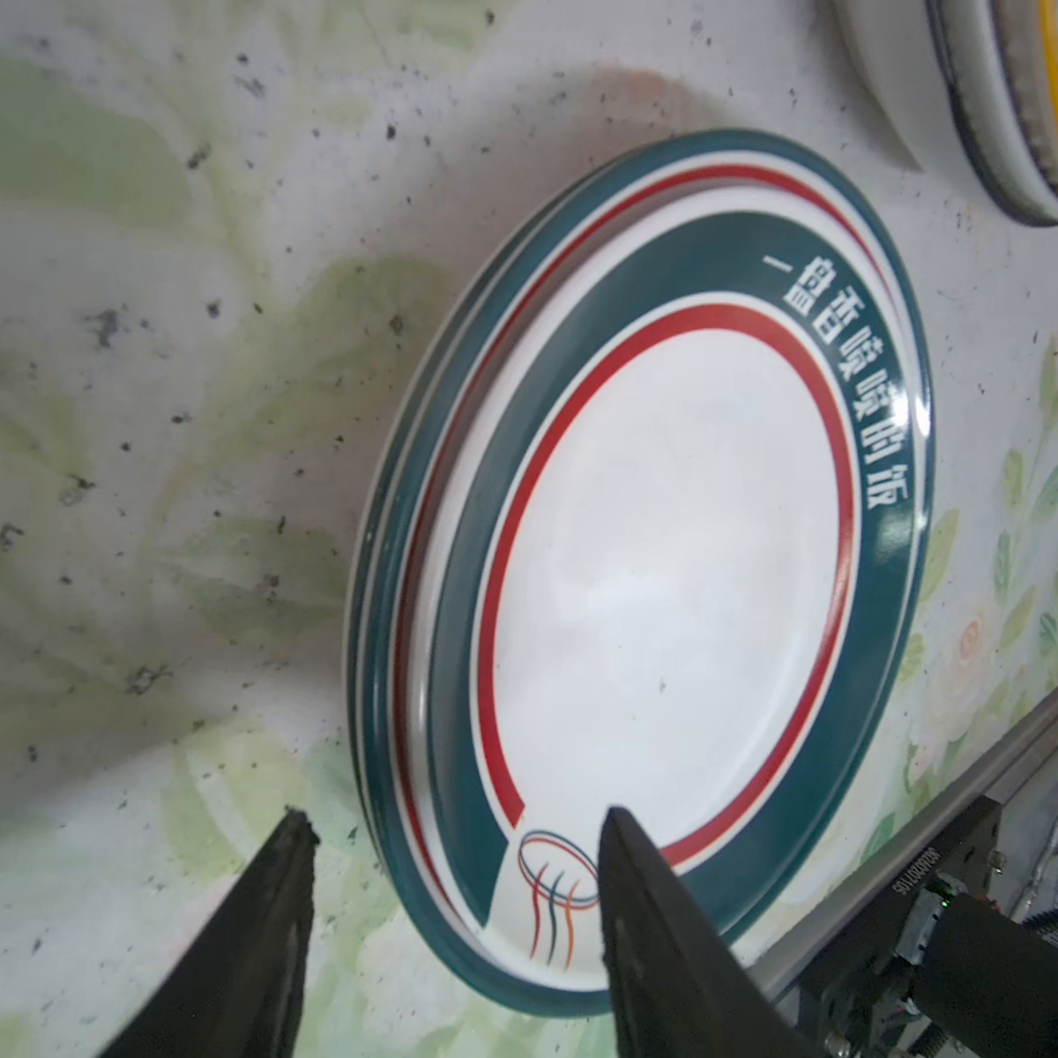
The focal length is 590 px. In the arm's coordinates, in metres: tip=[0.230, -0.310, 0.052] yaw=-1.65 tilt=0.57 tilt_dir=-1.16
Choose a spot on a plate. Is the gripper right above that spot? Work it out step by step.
Plate: pixel (618, 538)
Spot straight below the gripper: (427, 799)
Error right in the image: about 0.062 m
Error up in the image: about 0.034 m
Image right, in the arm's axes = (cos(yaw), sin(yaw)) = (cos(-1.65), sin(-1.65)) = (-0.079, -0.997)
Image up, in the arm's axes = (-sin(yaw), cos(yaw)) = (0.997, -0.079)
Move = error right * image right + error up * image up = 0.062 * (-0.079, -0.997) + 0.034 * (0.997, -0.079) = (0.029, -0.065) m
Goal = tip + move = (0.230, -0.310) + (0.029, -0.065) = (0.259, -0.375) m
Distance to move = sqrt(0.029^2 + (-0.065)^2) = 0.071 m
Lined up (within 0.02 m)? 0.071 >= 0.02, so no
